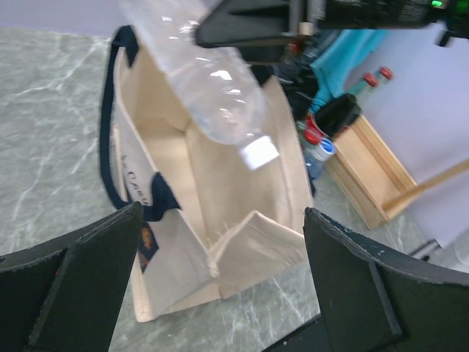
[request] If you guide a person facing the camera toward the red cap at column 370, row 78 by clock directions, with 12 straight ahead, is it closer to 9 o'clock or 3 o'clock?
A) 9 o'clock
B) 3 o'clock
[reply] A) 9 o'clock
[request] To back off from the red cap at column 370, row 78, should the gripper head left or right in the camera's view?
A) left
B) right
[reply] A) left
